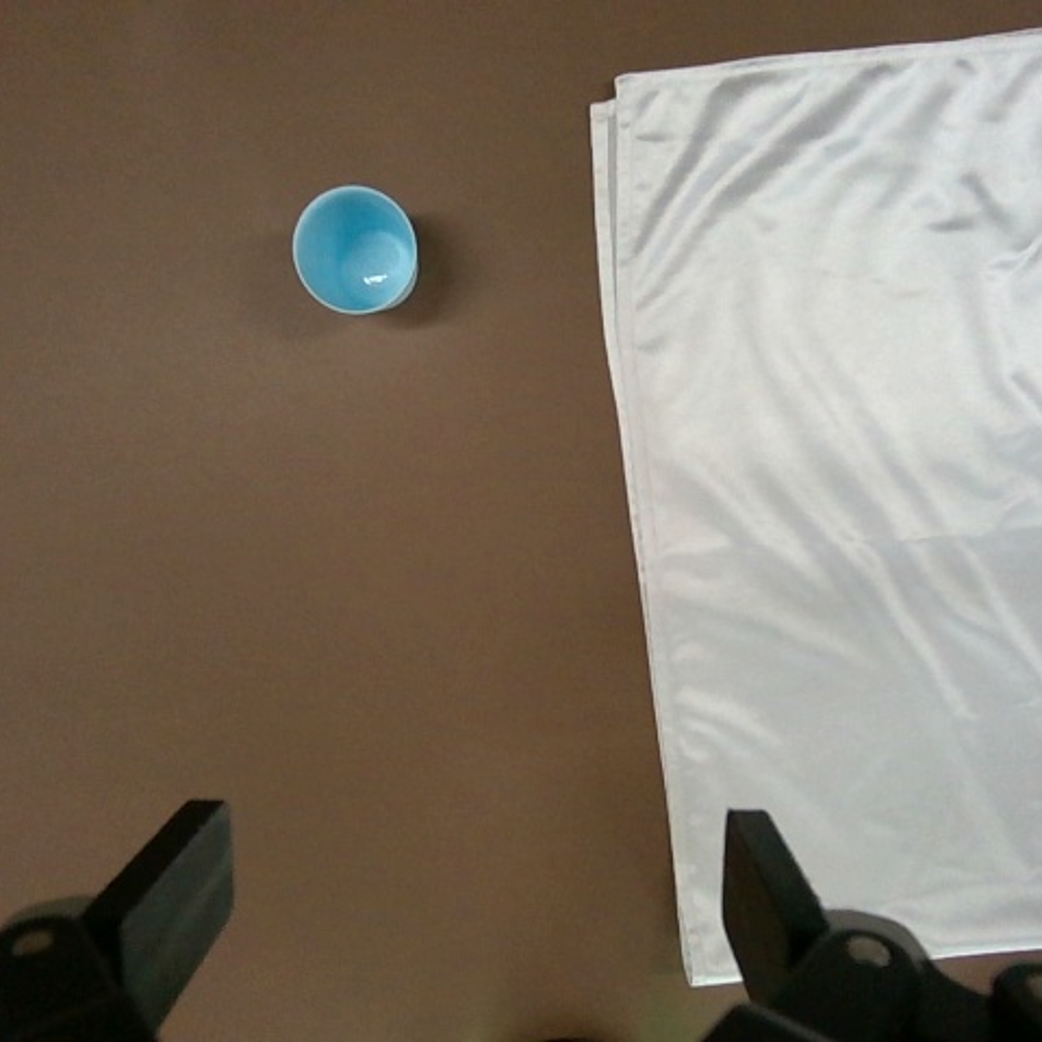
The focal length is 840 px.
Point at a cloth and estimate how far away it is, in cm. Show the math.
Pixel: (912, 276)
Edge pixels: (900, 46), (987, 949)
Apparent size = sqrt((987 - 900)^2 + (949 - 46)^2) = 907 px
True size: about 69.1 cm
Distance from the camera = focal length * true size / apparent size = 840 * 69.1 / 907 = 64.0 cm
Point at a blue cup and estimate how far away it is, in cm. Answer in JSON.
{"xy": [354, 239], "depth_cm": 58.1}
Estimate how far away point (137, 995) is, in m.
0.119
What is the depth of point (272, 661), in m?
0.642
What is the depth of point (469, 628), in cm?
63.8
